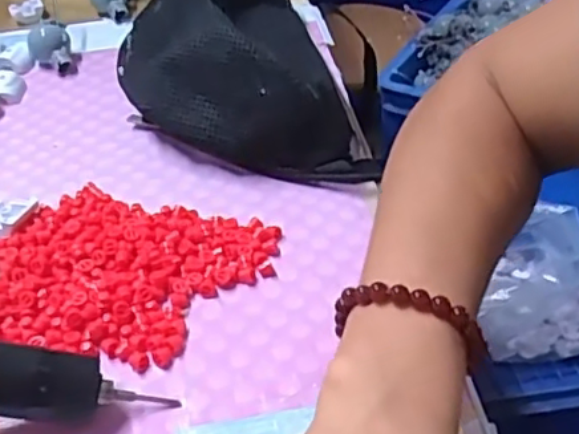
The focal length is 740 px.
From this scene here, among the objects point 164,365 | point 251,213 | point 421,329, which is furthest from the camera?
point 251,213

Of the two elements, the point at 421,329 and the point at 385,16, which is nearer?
the point at 421,329

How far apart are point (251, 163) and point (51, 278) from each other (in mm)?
158

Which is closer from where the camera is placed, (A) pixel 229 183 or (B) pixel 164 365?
(B) pixel 164 365

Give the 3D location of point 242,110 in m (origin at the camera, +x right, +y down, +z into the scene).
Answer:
(-0.033, -0.073, 0.508)

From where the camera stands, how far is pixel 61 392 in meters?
0.365

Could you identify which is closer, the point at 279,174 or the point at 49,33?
the point at 279,174

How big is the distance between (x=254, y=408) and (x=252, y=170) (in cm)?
19.3

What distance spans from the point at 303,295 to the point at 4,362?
0.548 feet

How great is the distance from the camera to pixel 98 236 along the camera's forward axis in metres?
0.468

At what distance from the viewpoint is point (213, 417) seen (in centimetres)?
38.2

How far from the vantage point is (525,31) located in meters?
0.365

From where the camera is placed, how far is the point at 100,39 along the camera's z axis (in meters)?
0.734

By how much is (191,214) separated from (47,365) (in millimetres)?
155

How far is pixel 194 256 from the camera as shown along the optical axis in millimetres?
454

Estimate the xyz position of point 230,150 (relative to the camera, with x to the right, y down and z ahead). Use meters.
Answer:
(-0.042, -0.047, 0.521)

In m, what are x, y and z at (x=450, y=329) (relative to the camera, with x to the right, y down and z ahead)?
(0.061, 0.043, 0.289)

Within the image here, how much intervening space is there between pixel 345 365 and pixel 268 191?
0.812ft

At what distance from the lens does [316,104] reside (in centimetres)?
50.1

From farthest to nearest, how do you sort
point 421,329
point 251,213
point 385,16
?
point 385,16, point 251,213, point 421,329

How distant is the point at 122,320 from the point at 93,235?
0.074 metres

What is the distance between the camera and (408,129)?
37.1 cm

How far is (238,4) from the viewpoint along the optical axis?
57.1cm
